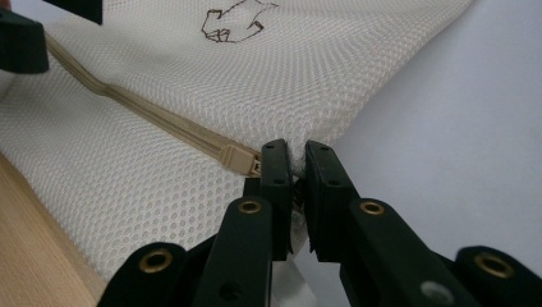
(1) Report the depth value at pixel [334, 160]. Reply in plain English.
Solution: It's 3.5 inches away.
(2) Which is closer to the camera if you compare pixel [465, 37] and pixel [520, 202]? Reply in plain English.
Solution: It's pixel [520, 202].
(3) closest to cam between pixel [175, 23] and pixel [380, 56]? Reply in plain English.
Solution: Pixel [380, 56] is in front.
